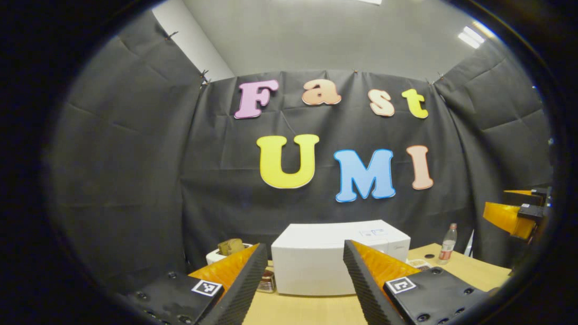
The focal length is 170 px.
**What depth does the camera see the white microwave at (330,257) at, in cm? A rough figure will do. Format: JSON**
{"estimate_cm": 41}

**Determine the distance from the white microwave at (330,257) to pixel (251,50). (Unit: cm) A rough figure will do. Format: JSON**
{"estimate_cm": 303}

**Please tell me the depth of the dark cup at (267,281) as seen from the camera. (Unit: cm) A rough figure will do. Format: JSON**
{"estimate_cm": 46}

